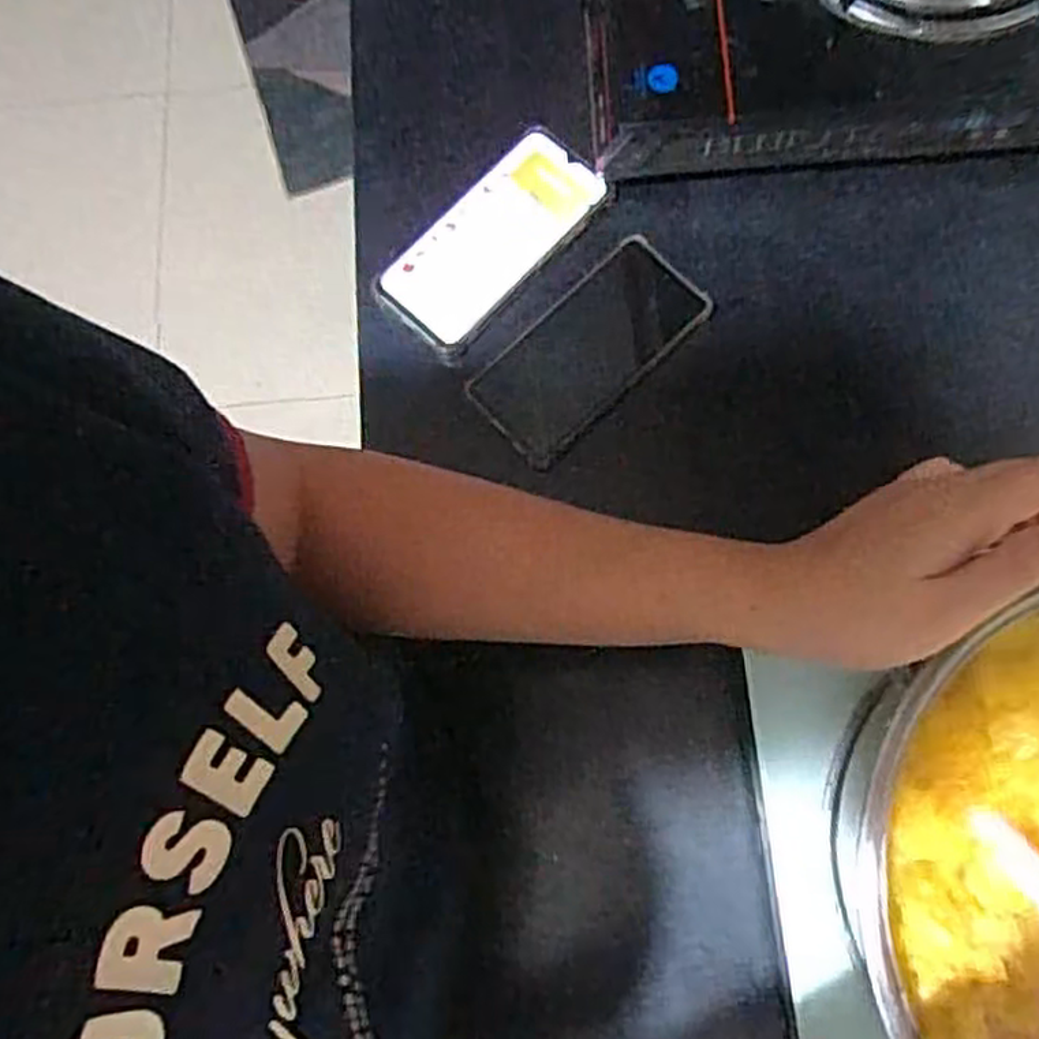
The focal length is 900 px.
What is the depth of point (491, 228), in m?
0.61
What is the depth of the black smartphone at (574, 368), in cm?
59.0
